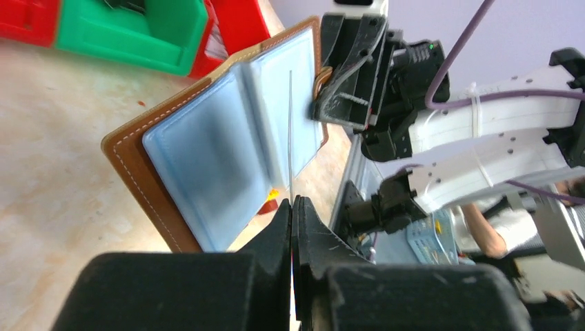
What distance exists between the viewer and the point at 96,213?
9.10 inches

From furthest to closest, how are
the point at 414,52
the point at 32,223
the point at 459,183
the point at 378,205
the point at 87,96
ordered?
1. the point at 378,205
2. the point at 459,183
3. the point at 414,52
4. the point at 87,96
5. the point at 32,223

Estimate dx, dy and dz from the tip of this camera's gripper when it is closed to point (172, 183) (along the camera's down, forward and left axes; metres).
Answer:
(-0.012, -0.025, 0.052)

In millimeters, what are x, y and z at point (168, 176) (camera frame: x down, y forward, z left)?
(4, 121, 53)

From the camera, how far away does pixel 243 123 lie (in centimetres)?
16.7

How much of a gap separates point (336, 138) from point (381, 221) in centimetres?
24.4

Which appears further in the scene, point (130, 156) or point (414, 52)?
point (414, 52)

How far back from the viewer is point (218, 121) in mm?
147

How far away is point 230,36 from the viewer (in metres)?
0.43

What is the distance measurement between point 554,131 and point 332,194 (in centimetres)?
34.7

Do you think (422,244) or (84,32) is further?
(422,244)

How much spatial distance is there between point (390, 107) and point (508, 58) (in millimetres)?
446

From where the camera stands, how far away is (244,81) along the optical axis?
0.16 metres

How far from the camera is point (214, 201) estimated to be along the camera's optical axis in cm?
15.1

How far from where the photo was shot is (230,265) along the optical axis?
0.03 m

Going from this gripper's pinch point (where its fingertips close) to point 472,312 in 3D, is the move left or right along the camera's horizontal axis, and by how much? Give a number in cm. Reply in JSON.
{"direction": "right", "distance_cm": 1.8}

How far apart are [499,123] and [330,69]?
25.3 cm

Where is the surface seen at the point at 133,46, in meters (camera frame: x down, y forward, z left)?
(-0.105, 0.262, 0.145)

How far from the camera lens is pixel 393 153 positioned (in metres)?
0.38

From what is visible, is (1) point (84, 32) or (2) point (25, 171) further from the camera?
(1) point (84, 32)

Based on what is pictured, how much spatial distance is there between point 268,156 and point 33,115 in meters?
0.18

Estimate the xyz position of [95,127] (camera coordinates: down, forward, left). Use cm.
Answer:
(-3.2, 25.2, 17.2)

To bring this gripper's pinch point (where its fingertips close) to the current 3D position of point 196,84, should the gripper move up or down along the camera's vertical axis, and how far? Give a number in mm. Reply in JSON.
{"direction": "up", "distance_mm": 56}

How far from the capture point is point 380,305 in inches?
1.22

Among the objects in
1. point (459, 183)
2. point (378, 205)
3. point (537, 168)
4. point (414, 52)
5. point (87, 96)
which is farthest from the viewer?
point (378, 205)

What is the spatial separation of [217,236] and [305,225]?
0.07 meters

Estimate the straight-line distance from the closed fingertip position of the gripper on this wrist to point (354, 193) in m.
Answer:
0.51
